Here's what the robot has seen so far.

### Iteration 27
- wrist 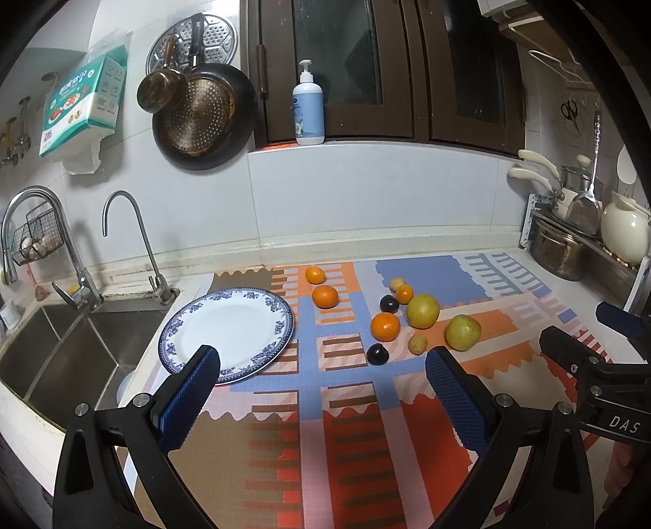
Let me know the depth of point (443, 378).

about 8.8 cm

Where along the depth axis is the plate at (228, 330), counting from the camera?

about 36.3 cm

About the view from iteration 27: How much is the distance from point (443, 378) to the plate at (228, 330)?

about 34.0 cm


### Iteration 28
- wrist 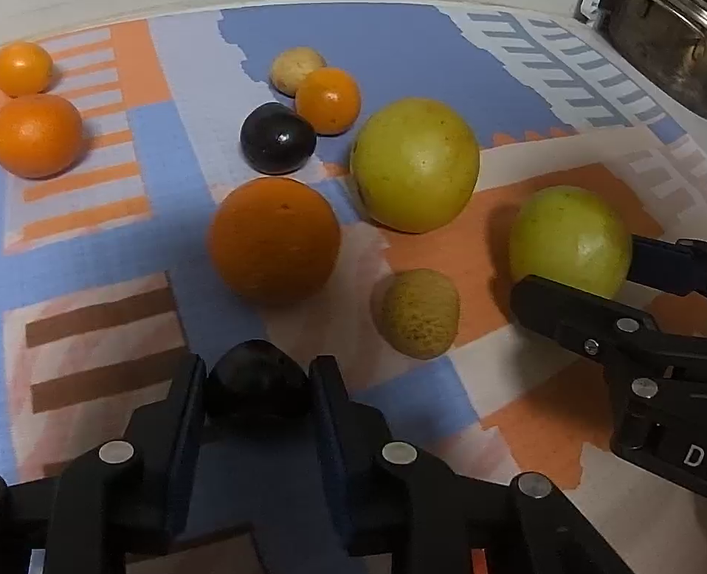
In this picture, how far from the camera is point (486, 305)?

about 16.7 cm

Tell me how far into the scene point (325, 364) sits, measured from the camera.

about 11.6 cm

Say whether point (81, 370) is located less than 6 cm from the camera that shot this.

no

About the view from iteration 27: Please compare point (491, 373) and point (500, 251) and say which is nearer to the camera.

point (491, 373)

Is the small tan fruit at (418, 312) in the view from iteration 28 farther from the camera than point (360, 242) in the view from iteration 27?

no

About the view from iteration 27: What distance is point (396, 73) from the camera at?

about 41.2 cm

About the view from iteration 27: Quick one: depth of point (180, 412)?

about 6.6 cm

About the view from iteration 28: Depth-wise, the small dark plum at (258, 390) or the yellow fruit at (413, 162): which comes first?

the small dark plum

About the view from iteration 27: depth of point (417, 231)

about 54.3 cm

